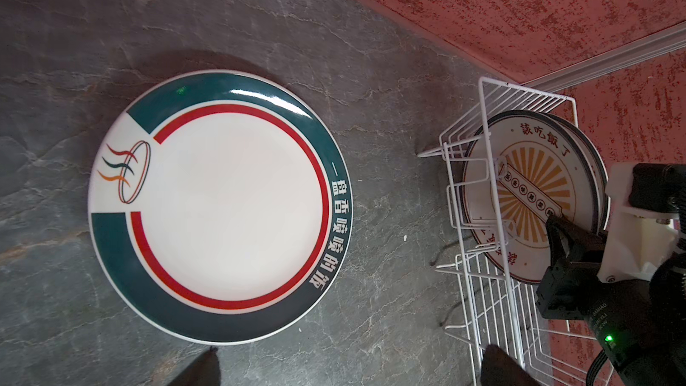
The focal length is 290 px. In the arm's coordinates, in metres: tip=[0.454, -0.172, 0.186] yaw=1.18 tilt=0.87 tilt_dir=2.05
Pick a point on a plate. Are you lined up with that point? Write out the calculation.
Plate: at (219, 191)
Going straight down, the gripper lands at: (217, 298)
Error right in the picture ≈ -0.003 m
Error up in the picture ≈ 0.080 m
Picture right, in the arm's axes = (cos(yaw), sin(yaw)) = (cos(1.18), sin(1.18)) = (0.381, 0.925)
Picture up, in the arm's axes = (-sin(yaw), cos(yaw)) = (-0.925, 0.381)
Move = error right × picture right + error up × picture up = -0.003 × (0.381, 0.925) + 0.080 × (-0.925, 0.381) = (-0.075, 0.028) m
New position = tip + move = (0.454, -0.172) + (-0.075, 0.028) = (0.379, -0.144) m
Distance to move = √((-0.075)² + 0.028²) = 0.080 m
Lined up (within 0.02 m)? 0.080 ≥ 0.02, so no
